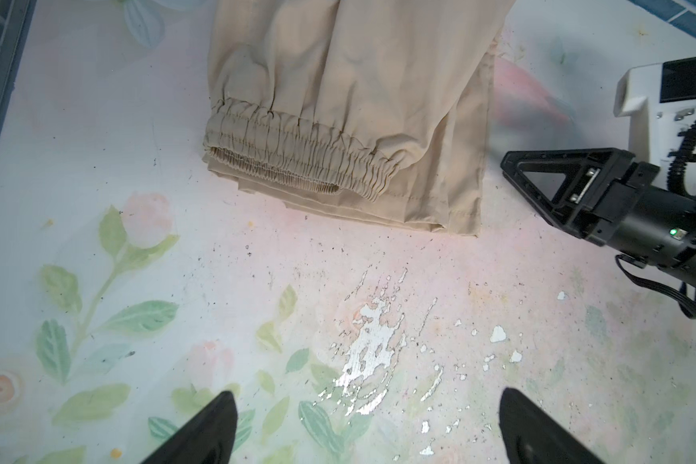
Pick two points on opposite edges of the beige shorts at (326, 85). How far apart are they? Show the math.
Actual span ≈ 23.8 cm
Edge pixels: (209, 67), (488, 111)
Span in the image = √((488 - 209)² + (111 - 67)²) = 282 px
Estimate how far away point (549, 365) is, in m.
0.34
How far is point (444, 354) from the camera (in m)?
0.30
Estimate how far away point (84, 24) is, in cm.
22.9
